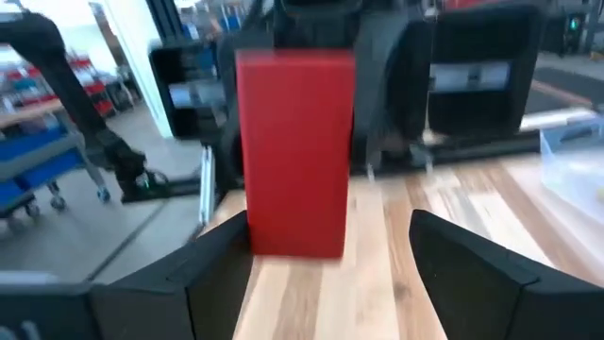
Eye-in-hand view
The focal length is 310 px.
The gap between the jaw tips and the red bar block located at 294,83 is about five centimetres.
